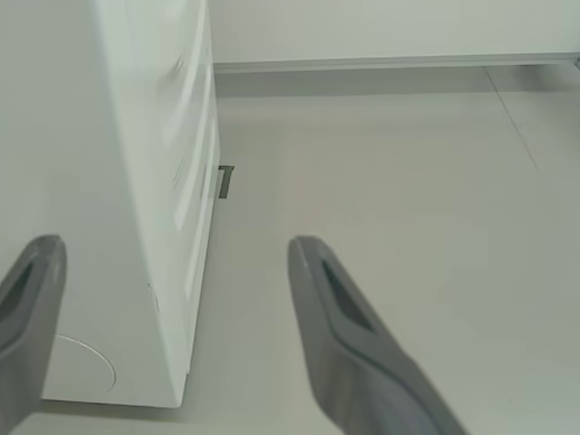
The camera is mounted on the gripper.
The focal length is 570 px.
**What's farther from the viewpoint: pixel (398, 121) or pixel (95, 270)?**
Pixel (398, 121)

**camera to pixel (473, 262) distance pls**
736 mm

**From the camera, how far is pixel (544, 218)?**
799 mm

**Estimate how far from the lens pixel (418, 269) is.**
725 mm

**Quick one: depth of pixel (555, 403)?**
584 mm

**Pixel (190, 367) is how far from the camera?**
597 mm

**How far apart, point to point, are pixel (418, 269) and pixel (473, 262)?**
66 mm

